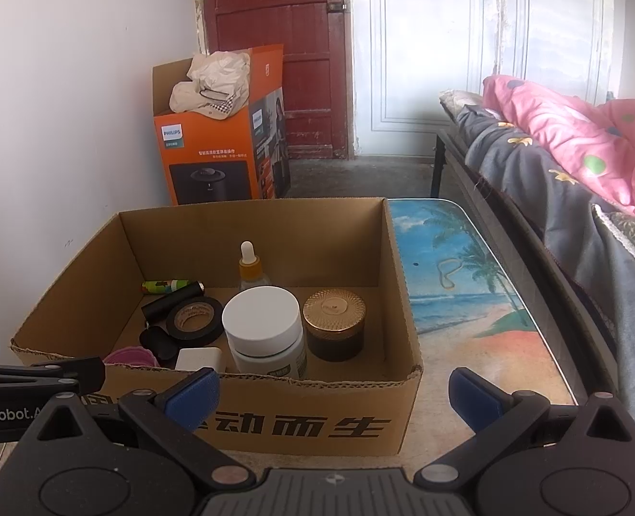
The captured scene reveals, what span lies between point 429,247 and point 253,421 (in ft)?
1.12

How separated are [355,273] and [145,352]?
0.779ft

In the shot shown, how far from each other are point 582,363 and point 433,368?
0.674 ft

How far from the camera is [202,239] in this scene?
1.254ft

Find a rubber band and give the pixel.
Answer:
(449, 273)

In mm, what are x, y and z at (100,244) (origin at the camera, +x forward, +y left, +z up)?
(337, 234, 18)

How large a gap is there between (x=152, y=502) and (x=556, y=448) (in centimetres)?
7.5

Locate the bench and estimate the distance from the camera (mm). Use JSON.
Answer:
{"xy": [458, 304], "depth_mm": 371}

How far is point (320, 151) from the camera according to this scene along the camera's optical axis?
6.564 feet

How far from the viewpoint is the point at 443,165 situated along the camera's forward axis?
1.33 m

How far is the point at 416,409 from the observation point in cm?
27.1

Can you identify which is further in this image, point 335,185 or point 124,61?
point 335,185

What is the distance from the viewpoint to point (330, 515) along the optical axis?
0.04 meters

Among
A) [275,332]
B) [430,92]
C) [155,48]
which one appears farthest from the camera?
[430,92]

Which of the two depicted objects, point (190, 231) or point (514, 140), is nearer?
point (190, 231)

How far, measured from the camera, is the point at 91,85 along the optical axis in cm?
94.4

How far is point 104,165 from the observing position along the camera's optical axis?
1.09 meters

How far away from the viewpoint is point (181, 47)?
149.1 cm

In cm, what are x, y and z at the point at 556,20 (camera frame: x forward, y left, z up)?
(130.3, -125.3, 132.7)
